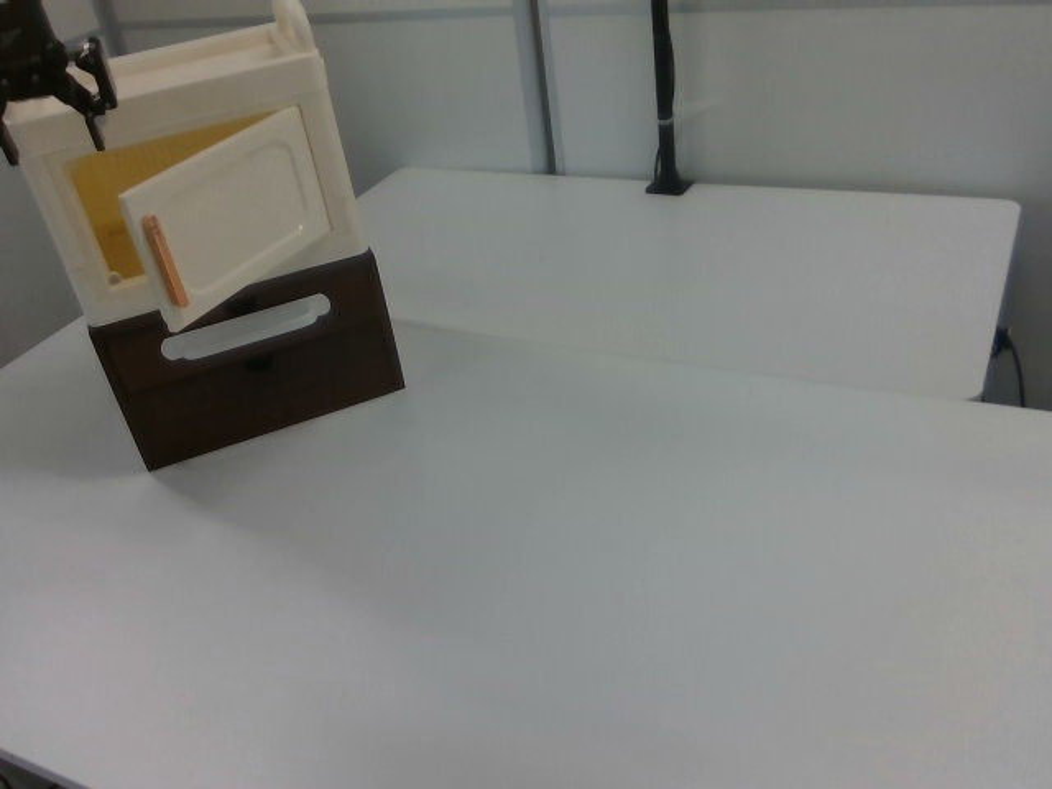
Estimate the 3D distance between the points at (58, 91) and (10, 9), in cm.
8.9
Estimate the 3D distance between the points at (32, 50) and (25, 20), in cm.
2.5
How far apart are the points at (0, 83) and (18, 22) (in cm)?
7.1
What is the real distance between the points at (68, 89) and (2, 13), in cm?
10.5
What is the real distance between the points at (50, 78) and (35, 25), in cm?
5.6
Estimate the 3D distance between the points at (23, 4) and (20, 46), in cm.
3.5
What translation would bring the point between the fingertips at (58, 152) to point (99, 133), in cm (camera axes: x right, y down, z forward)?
4.3, -1.5, -0.9
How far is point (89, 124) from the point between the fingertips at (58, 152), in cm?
5.2
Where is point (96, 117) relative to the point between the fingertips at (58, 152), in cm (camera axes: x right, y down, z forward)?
4.9, -2.5, -2.9
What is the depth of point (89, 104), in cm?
92.1
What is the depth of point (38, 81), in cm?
88.0
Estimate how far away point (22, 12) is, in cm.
82.3
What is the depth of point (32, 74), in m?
0.874
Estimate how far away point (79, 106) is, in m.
0.917
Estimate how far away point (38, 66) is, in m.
0.879
